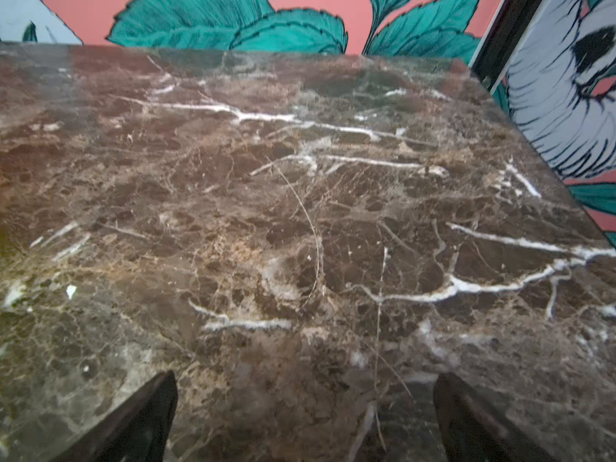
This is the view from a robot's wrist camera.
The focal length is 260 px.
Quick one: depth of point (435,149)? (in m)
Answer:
0.242
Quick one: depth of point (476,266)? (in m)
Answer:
0.170
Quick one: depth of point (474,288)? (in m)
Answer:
0.161
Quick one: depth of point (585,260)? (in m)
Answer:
0.179
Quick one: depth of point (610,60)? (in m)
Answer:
0.262
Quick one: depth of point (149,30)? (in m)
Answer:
0.340
